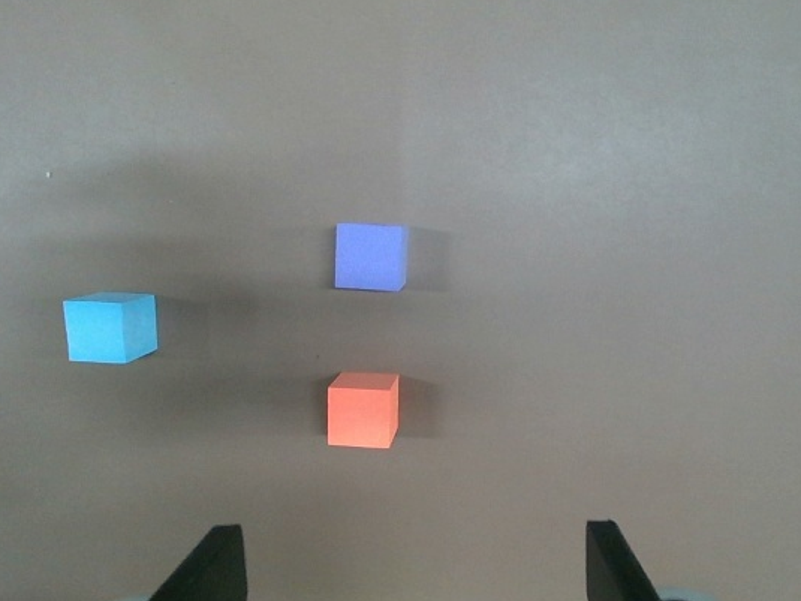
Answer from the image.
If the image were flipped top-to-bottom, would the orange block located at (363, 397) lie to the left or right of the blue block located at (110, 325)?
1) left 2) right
2
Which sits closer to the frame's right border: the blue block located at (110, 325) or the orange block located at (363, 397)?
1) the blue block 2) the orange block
2
